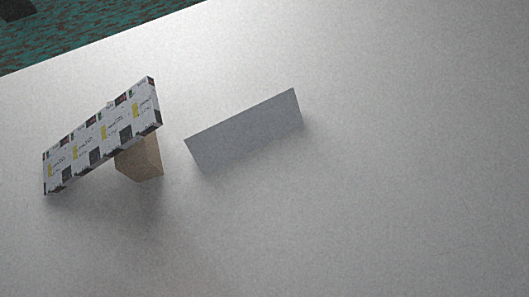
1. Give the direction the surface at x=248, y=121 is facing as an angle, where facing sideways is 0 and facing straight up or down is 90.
about 39 deg
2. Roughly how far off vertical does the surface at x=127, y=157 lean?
about 90 deg
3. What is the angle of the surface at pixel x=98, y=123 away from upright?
about 61 deg
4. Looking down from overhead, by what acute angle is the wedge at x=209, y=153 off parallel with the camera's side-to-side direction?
about 29 deg
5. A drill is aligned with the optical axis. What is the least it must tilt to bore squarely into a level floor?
about 22 deg
